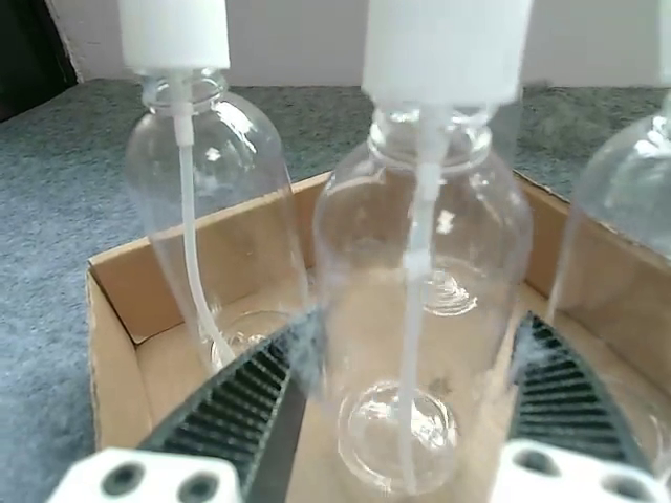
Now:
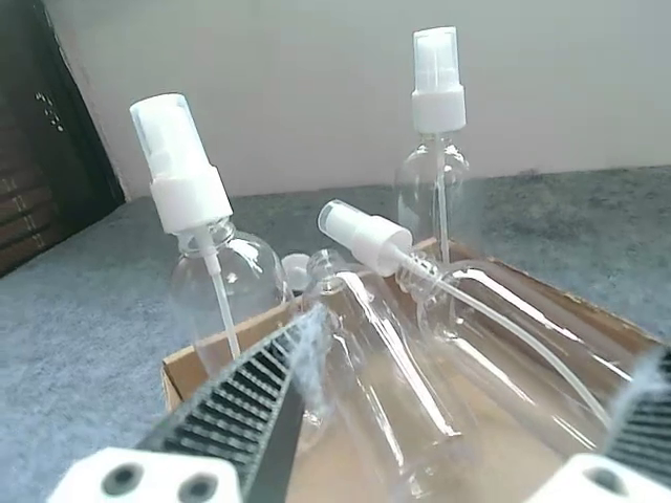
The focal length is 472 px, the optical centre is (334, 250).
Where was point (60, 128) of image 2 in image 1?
out of view
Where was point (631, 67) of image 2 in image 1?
out of view
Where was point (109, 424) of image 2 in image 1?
[34, 333]
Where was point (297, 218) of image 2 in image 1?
[272, 116]
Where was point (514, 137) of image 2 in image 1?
[529, 41]
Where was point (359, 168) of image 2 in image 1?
[347, 64]
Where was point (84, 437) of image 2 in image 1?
[4, 345]
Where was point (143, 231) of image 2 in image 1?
[93, 117]
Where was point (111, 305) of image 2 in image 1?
[49, 198]
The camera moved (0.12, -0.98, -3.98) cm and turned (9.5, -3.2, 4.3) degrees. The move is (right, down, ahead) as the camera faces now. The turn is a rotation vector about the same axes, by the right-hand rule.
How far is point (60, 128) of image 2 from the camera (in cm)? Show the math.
In image 1: out of view, so can't triangulate
Depth by eye ≈ 51.0 cm
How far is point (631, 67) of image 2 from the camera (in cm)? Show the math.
In image 1: out of view, so can't triangulate
Depth by eye ≈ 34.2 cm
